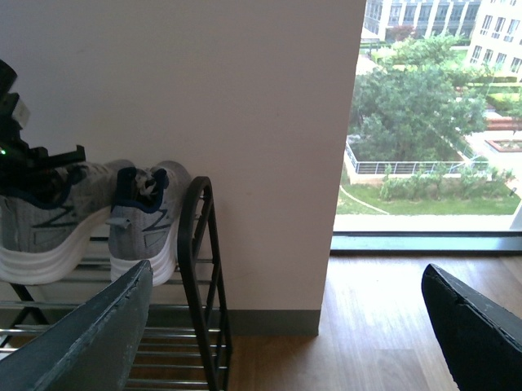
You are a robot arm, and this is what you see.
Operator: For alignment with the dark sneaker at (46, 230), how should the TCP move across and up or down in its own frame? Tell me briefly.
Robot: Move 239 mm left and 131 mm down.
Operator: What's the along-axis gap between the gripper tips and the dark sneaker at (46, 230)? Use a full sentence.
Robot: The along-axis distance from the fingertips to the dark sneaker at (46, 230) works out to 205 mm.
